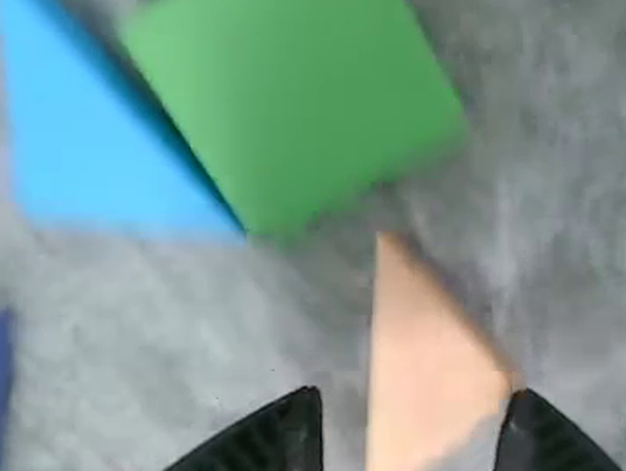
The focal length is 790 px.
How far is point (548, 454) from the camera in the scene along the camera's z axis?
10.5cm

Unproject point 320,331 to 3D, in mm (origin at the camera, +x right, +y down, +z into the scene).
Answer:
(1, 16, 131)

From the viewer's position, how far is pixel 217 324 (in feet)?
0.44

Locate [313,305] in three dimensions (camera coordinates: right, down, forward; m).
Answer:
(0.000, 0.012, 0.130)

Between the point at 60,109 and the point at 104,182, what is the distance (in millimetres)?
12

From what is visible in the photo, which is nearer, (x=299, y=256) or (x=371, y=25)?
(x=371, y=25)

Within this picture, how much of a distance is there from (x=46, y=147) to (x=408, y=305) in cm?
5.8

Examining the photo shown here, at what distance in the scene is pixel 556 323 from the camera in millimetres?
125

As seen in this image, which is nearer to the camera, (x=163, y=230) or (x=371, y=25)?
(x=371, y=25)

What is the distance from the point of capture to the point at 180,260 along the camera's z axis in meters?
0.13

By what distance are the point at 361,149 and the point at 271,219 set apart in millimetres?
16

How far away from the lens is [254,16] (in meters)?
0.11

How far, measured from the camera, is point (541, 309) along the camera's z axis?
124mm

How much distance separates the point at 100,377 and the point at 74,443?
0.01 m

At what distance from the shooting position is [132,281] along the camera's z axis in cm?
13.3

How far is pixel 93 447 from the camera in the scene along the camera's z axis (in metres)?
0.14

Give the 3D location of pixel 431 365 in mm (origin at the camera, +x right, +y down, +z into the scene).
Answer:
(19, 21, 124)

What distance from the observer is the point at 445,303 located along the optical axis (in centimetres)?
12.2

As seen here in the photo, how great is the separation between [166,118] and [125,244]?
0.02 m

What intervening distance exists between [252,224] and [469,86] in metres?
0.04

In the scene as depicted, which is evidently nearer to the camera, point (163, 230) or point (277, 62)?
point (277, 62)
